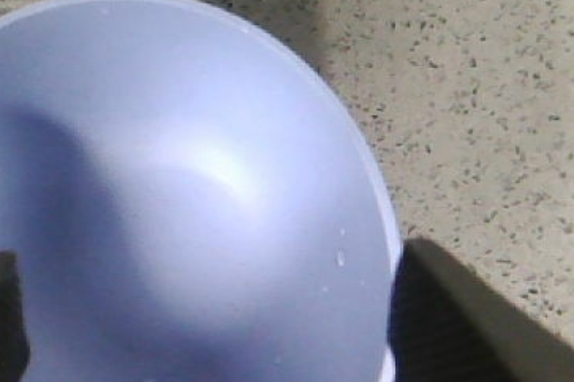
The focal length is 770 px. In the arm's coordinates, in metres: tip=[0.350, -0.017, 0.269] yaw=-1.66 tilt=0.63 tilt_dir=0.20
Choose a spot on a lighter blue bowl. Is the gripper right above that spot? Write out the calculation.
Lighter blue bowl: at (184, 191)
Where the gripper would land: (296, 288)
Gap right in the image ≈ -0.038 m
Gap up in the image ≈ 0.032 m
Image right, in the arm's axes = (cos(yaw), sin(yaw)) = (cos(-1.66), sin(-1.66)) = (-0.089, -0.996)
Image up, in the arm's axes = (-sin(yaw), cos(yaw)) = (0.996, -0.089)
Move = gap right × image right + gap up × image up = -0.038 × (-0.089, -0.996) + 0.032 × (0.996, -0.089) = (0.035, 0.035) m
Target = tip + move = (0.350, -0.017) + (0.035, 0.035) = (0.385, 0.018) m
Distance to move = √(0.035² + 0.035²) = 0.049 m
Lined up (within 0.02 m)? 0.049 ≥ 0.02, so no
